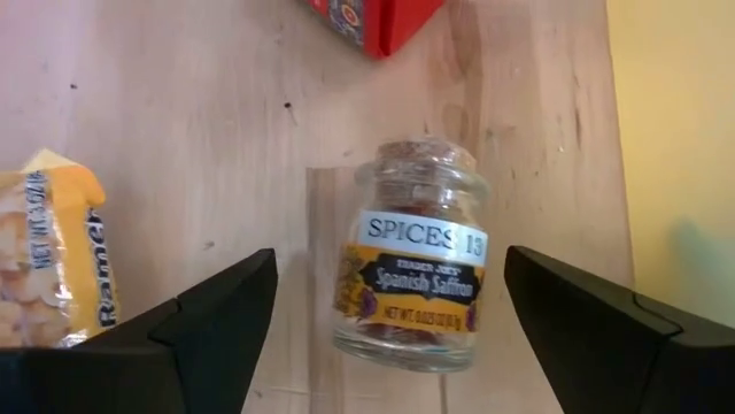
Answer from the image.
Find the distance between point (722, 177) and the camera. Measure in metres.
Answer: It's about 0.132 metres away.
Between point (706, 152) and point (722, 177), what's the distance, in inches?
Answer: Approximately 0.4 inches.
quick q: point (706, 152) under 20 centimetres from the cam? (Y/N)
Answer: Y
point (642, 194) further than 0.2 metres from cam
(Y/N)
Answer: N
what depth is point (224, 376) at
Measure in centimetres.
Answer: Point (224, 376) sits about 7.6 centimetres away.
